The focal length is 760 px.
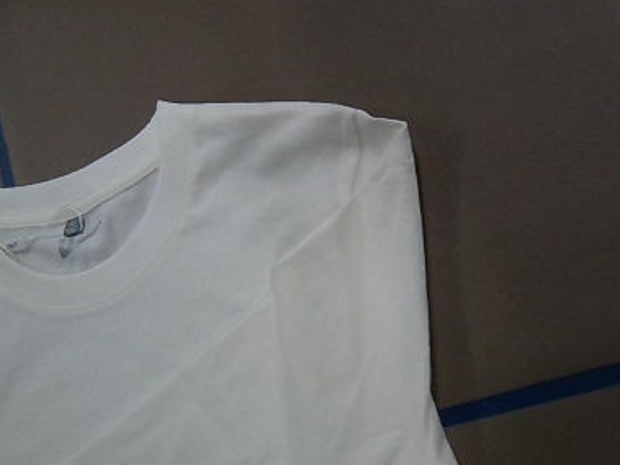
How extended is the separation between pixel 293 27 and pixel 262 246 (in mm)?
121

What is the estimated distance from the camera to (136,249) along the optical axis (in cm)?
46.3

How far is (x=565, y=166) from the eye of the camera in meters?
0.351

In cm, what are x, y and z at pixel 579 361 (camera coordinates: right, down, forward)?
(12.6, 6.0, 34.0)

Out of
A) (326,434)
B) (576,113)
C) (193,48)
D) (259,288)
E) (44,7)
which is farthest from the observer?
(44,7)

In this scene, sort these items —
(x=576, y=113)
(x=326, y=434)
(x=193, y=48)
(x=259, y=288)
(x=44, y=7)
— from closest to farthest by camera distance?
(x=576, y=113), (x=326, y=434), (x=259, y=288), (x=193, y=48), (x=44, y=7)

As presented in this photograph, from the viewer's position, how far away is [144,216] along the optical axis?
1.516 ft

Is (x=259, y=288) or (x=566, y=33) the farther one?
(x=259, y=288)

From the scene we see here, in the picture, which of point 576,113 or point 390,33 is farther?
point 390,33

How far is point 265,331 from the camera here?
41.4 centimetres

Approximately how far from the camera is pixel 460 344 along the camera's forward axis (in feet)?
1.209

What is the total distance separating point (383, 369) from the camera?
38.0cm

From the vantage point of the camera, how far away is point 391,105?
397mm

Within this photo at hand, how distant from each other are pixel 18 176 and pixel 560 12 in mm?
352

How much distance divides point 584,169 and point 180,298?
23.5 cm

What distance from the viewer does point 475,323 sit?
0.366 metres

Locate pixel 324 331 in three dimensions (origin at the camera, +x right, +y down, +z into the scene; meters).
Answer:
(0.008, 0.052, 0.394)

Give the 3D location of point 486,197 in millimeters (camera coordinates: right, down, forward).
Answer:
(87, -17, 368)

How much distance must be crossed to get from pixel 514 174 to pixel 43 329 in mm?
311

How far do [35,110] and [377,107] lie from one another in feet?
0.782

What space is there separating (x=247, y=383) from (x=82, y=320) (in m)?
0.125

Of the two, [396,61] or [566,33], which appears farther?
[396,61]

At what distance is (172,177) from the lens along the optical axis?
0.454 metres
